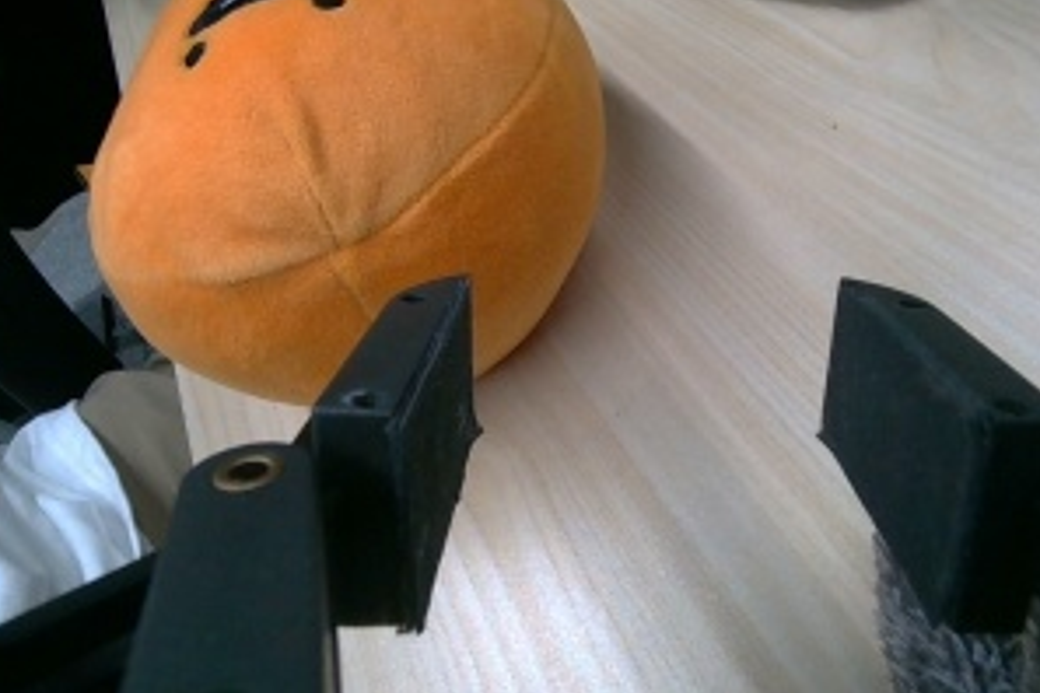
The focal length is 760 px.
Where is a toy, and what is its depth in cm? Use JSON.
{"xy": [344, 134], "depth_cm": 13.7}
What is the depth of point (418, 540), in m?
0.075
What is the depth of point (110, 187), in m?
0.146
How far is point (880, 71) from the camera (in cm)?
22.0
